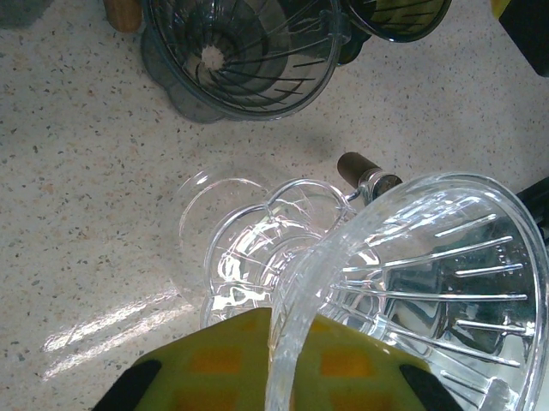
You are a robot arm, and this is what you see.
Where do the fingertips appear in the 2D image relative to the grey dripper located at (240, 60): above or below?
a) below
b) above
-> a
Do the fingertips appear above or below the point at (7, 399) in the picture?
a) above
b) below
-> a
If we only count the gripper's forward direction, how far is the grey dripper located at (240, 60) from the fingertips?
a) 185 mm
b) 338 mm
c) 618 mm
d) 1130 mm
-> a
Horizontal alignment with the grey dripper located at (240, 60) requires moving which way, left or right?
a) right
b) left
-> b
